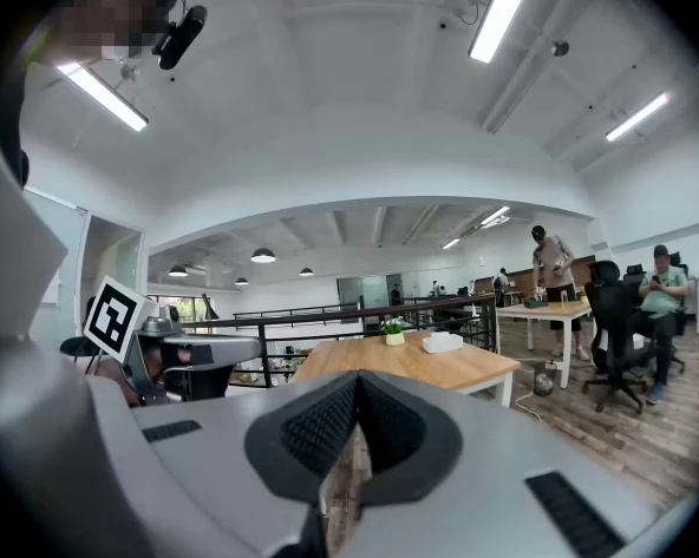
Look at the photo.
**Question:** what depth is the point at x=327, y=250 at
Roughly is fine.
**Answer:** 26 feet

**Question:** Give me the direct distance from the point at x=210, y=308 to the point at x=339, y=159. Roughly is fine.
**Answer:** 7 feet

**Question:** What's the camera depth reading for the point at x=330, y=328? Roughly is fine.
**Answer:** 25 feet

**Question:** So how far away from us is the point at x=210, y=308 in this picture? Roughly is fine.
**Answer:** 5 feet

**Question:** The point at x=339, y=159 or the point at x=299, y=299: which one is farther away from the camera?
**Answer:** the point at x=299, y=299

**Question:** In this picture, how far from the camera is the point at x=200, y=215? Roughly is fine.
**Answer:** 7 feet

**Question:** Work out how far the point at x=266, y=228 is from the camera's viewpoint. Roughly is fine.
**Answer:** 17 feet

